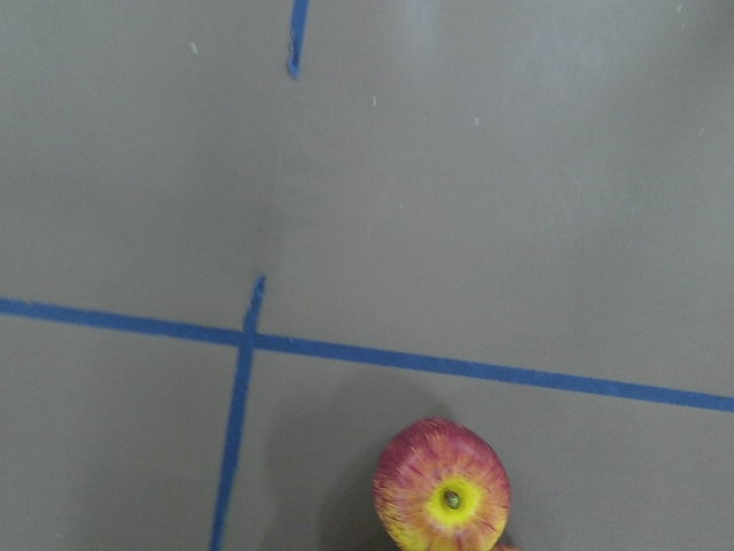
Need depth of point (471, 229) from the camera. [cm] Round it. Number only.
34
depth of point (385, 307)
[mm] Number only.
330
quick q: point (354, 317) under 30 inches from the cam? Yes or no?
yes
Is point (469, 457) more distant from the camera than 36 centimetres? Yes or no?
no
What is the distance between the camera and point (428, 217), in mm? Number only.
341
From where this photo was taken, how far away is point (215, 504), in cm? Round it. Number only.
31
